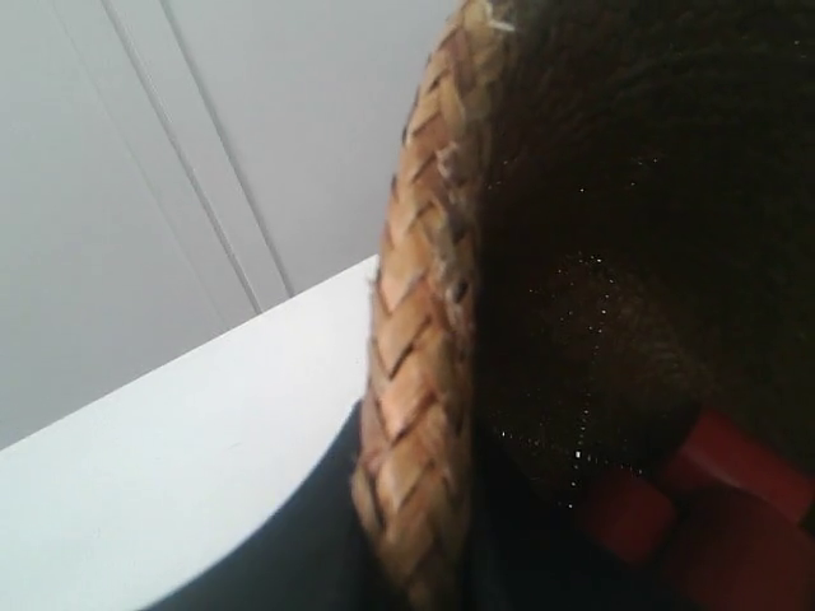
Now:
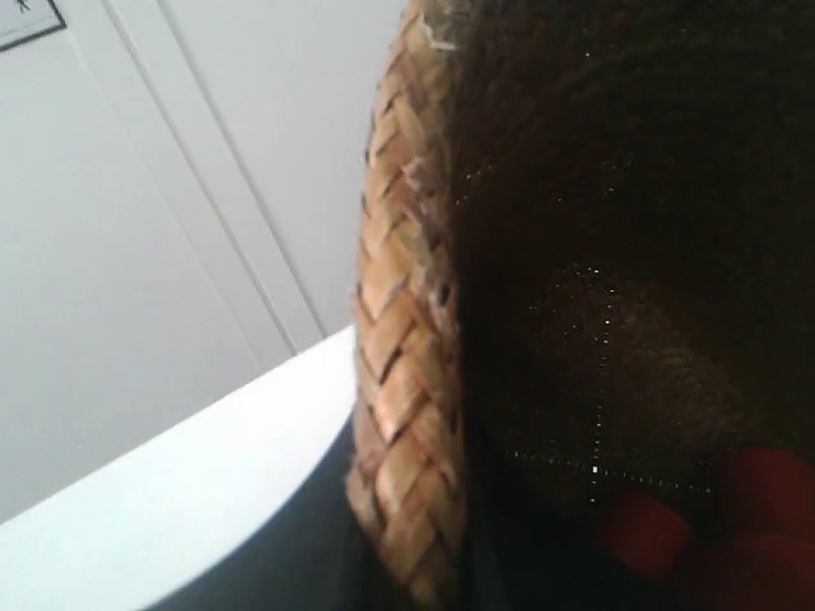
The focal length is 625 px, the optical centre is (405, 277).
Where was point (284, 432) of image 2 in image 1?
[256, 403]
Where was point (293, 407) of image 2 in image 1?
[266, 375]
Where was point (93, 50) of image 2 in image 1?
out of view
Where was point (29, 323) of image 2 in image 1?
out of view
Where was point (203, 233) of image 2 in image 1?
[160, 169]
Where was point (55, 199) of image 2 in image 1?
out of view
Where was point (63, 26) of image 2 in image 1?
out of view
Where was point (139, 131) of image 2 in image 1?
[87, 47]
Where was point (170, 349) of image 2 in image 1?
[121, 296]
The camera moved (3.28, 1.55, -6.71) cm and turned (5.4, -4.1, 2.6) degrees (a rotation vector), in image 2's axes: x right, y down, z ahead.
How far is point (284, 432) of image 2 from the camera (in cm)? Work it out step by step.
Match in image 1: (256, 403)
Lens distortion: small
Corrected for the turn = (256, 403) rotated by (-5.4, 4.1, -2.6) degrees = (307, 469)
Disparity in y = 469 - 432 = 37 px
Pixels from centre = 469 - 277 = 192 px
Depth = (focal length × move down - pixels from centre × move ahead) / disparity = (625 × 1.55 - 192 × (-6.71)) / 37 = (968.75 - (-1288.32)) / 37 = 2257.07 / 37 = 61.0 cm
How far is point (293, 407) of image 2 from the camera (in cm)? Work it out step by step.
Match in image 1: (266, 375)
Lens distortion: small
Corrected for the turn = (266, 375) rotated by (-5.4, 4.1, -2.6) degrees = (316, 440)
Disparity in y = 440 - 407 = 33 px
Pixels from centre = 440 - 277 = 163 px
Depth = (focal length × move down - pixels from centre × move ahead) / disparity = (625 × 1.55 - 163 × (-6.71)) / 33 = (968.75 - (-1093.73)) / 33 = 2062.48 / 33 = 62.5 cm
